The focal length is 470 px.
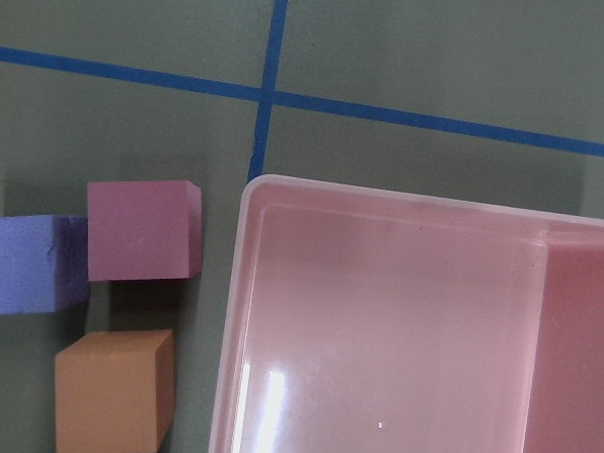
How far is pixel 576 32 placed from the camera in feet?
1.222

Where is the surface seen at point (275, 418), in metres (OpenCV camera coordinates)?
(-0.020, 0.143, 0.351)

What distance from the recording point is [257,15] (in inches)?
13.73

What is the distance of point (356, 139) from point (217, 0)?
0.146 m

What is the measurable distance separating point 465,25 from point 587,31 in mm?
101

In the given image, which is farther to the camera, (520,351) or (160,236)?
(520,351)

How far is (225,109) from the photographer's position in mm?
347

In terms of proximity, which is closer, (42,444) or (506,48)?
(42,444)

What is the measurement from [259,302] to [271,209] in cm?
7.0

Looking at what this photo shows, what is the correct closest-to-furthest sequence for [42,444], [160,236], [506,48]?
[160,236] → [42,444] → [506,48]

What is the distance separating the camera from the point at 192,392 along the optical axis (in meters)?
0.346

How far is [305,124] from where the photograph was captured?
0.353 meters

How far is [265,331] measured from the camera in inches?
13.78

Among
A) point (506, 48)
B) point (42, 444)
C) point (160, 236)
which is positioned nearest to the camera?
point (160, 236)

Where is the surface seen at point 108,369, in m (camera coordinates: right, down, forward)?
(-0.116, 0.086, 0.280)

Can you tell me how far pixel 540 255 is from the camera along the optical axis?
36.7cm

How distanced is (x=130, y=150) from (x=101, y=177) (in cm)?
2.9

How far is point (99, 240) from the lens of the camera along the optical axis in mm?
281

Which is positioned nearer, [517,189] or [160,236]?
[160,236]

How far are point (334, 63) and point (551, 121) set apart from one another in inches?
7.01

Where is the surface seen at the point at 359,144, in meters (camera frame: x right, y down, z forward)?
(0.044, -0.063, 0.357)

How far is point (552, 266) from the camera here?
36.2 centimetres

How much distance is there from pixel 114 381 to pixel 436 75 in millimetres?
313
